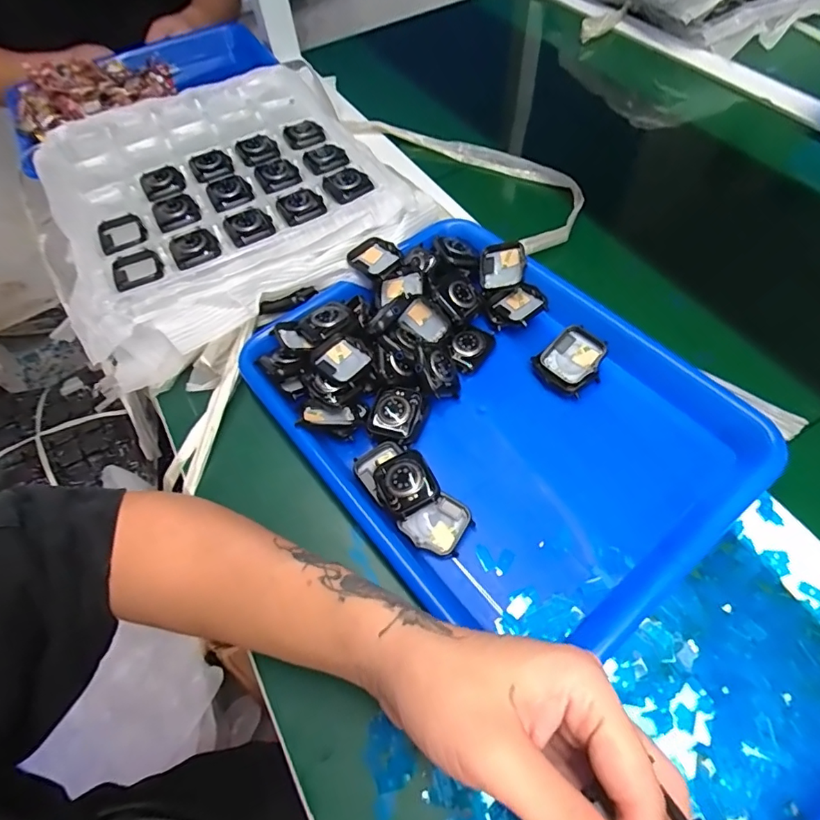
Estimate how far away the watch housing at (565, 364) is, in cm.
38.4
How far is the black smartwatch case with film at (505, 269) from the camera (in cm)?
42.8
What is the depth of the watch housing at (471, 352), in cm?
40.6
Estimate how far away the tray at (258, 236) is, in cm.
49.9
